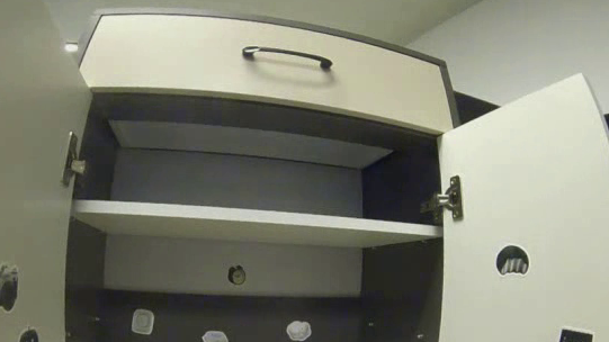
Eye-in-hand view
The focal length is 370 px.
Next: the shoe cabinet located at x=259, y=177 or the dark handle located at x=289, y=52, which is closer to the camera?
The dark handle is in front.
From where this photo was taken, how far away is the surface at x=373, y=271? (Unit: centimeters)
Maybe 63.4 centimeters.
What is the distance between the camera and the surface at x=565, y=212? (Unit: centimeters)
Around 27.8 centimeters.
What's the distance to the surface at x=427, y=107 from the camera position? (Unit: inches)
Estimated at 19.7 inches.
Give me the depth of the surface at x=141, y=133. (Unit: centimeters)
Maybe 55.5 centimeters.
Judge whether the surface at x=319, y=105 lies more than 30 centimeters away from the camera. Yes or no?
Yes
